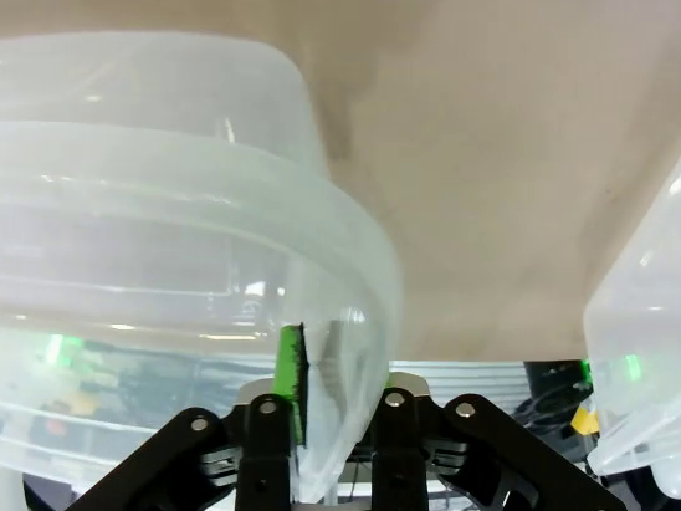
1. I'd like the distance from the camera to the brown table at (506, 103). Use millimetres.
148 millimetres
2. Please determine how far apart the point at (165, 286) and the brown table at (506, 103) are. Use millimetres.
177 millimetres
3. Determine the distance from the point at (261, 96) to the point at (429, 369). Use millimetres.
222 millimetres
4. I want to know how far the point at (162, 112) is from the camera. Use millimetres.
145 millimetres
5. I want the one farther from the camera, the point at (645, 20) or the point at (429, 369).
the point at (429, 369)
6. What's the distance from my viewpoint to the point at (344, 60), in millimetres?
135 millimetres
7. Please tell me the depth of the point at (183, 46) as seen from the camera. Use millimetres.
127 millimetres
